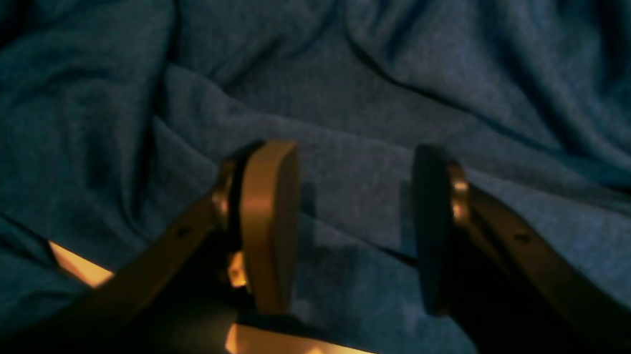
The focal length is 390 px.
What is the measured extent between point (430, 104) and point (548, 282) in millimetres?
112

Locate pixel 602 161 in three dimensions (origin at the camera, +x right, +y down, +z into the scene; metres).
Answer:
(0.108, -0.006, 0.139)

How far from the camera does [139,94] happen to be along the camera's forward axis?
0.187 metres

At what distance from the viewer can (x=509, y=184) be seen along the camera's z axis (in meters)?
0.143

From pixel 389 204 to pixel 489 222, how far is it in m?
0.079

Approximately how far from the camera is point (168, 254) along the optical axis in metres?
0.074

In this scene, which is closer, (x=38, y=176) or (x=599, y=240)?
(x=599, y=240)

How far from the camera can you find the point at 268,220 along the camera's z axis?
0.086 metres

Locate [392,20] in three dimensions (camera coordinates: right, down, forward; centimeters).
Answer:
(3.2, -6.4, 16.4)

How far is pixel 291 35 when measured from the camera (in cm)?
17.7

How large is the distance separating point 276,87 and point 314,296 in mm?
92

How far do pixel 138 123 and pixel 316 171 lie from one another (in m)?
0.085

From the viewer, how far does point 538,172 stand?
147 mm

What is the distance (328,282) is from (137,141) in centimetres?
10.6

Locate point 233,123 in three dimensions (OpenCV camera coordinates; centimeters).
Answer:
(-3.5, -2.3, 17.8)

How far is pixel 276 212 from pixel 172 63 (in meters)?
0.132

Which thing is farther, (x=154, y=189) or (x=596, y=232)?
(x=154, y=189)

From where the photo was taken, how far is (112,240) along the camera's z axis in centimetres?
18.8

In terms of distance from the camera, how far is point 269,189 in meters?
0.087

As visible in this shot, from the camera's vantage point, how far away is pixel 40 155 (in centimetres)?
20.1
